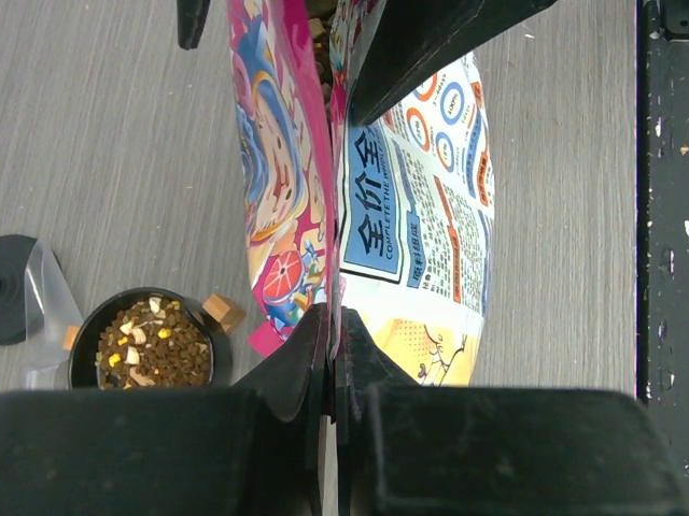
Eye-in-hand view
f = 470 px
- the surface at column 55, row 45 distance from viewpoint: 20.5 inches.
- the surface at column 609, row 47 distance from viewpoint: 17.4 inches.
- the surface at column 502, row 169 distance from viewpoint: 16.9 inches.
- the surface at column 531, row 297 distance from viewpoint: 15.8 inches.
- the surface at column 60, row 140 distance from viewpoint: 19.4 inches.
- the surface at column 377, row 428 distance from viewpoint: 1.3 inches.
